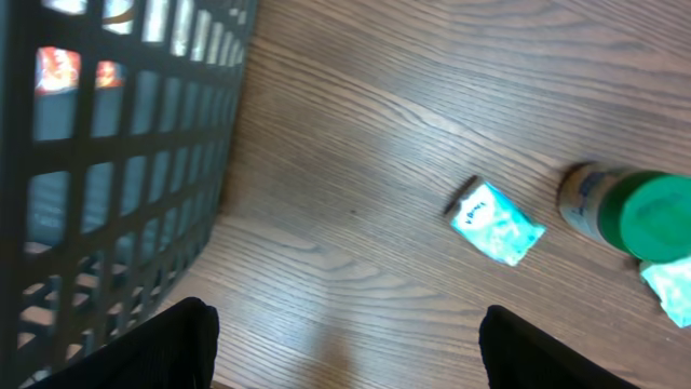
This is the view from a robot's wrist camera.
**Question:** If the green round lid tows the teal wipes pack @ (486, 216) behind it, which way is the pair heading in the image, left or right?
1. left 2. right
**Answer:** 2.

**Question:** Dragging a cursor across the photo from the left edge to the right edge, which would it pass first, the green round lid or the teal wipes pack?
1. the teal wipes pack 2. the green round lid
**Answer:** 1.

